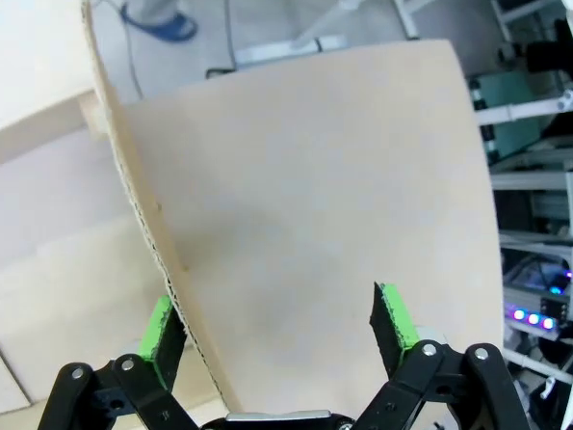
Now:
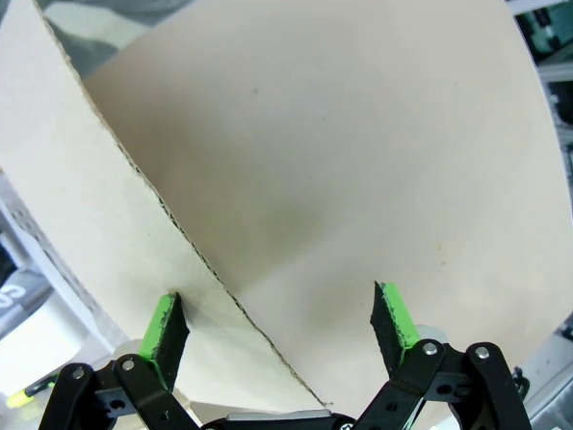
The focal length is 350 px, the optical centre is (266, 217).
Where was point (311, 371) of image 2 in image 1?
[294, 391]
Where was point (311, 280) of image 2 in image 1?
[311, 306]
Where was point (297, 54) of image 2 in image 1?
[335, 127]
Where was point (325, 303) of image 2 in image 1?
[317, 328]
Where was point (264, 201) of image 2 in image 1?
[290, 234]
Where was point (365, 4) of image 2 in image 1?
[385, 102]
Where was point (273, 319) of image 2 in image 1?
[274, 337]
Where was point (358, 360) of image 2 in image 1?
[333, 384]
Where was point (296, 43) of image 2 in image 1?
[336, 119]
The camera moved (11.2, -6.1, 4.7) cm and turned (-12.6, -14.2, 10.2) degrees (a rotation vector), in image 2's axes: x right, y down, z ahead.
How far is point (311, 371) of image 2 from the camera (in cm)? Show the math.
In image 1: (294, 391)
Lens distortion: too large to triangulate
Depth: about 35.0 cm
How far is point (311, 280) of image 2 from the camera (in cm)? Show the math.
In image 1: (311, 306)
Lens distortion: small
Without the rotation = (311, 306) rotated by (12.6, 14.2, -10.2) degrees = (410, 213)
Shift in x = 410 - 311 = 99 px
Pixels from centre = 410 - 266 = 144 px
Depth = (focal length * move right - pixels from centre * move ahead) / shift = (350 * 11.2 - 144 * 4.7) / 99 = (3920 - 676.8) / 99 = 3243.2 / 99 = 32.8 cm
